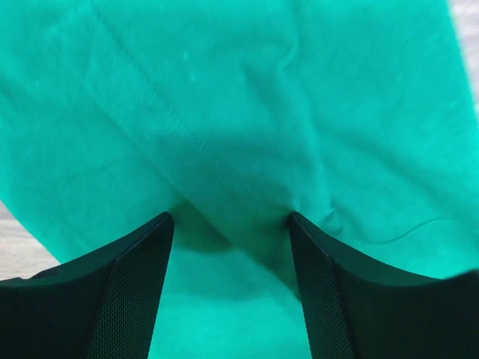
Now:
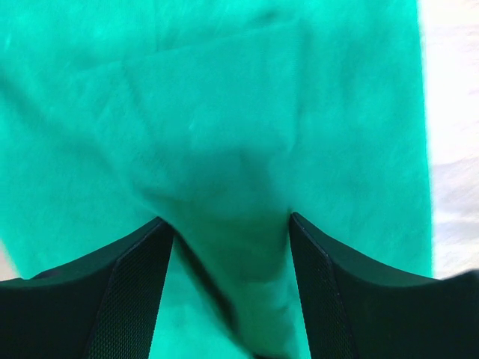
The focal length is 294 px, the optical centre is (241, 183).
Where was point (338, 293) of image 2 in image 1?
on the gripper
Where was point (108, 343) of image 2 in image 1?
on the gripper
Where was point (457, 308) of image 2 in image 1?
on the gripper
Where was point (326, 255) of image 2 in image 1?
on the gripper
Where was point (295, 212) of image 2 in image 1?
on the gripper
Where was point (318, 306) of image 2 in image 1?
on the gripper
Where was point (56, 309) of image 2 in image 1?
on the gripper
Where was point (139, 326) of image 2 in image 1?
on the gripper
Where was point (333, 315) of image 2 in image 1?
on the gripper
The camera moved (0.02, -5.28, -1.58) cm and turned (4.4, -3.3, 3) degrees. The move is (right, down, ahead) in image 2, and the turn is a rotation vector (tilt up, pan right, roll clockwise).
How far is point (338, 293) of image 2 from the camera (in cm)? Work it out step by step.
In image 1: it moves with the camera, so can't triangulate
Estimated depth ≈ 7.4 cm
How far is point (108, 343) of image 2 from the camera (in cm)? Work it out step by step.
In image 1: it moves with the camera, so can't triangulate
Estimated depth ≈ 7.8 cm
